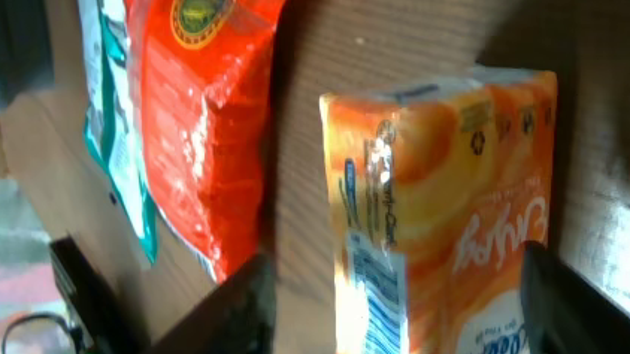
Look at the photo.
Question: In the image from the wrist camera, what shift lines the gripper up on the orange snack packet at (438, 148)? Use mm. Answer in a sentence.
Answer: The planar move that aligns the end effector with the orange snack packet at (438, 148) is 9mm to the right and 31mm up.

